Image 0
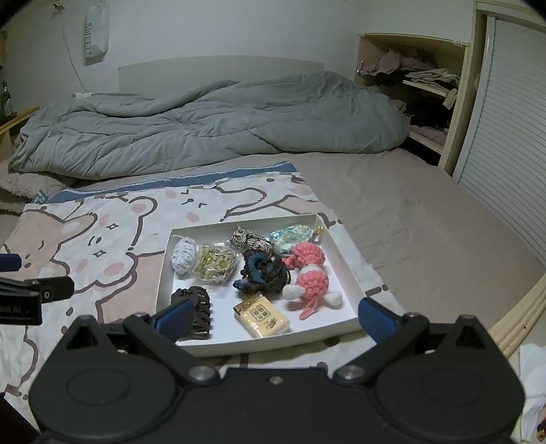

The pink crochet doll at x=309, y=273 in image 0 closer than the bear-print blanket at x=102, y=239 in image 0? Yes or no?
yes
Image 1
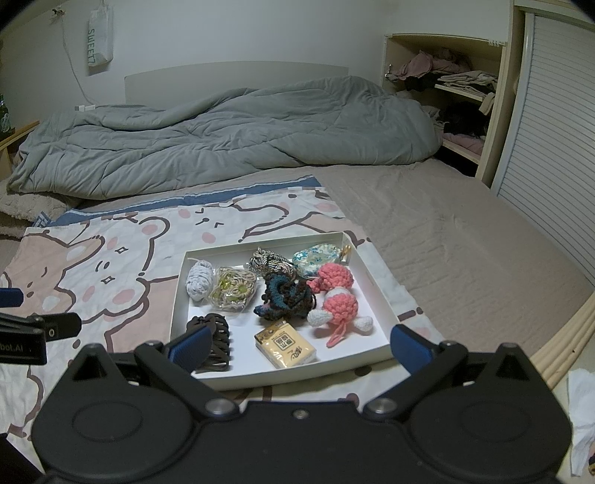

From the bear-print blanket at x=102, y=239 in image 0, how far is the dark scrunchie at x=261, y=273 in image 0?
~41.5 cm
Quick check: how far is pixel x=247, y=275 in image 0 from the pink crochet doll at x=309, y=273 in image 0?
That's roughly 9.8 cm.
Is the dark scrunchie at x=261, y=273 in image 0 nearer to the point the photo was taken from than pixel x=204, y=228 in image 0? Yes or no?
yes
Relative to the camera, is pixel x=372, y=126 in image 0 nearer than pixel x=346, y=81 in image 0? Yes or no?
yes
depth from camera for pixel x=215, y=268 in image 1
Looks like 51.6 cm.
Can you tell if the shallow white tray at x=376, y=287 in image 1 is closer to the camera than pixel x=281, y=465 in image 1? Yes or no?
no
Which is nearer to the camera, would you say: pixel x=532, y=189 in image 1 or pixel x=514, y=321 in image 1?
The closer one is pixel x=514, y=321 in image 1.
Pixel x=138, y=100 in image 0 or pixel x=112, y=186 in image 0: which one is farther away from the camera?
That's pixel x=138, y=100 in image 0.
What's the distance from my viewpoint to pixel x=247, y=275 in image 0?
I'd estimate 40.4 cm.
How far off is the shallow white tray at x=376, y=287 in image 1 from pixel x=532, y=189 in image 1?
I get 83.8 cm.
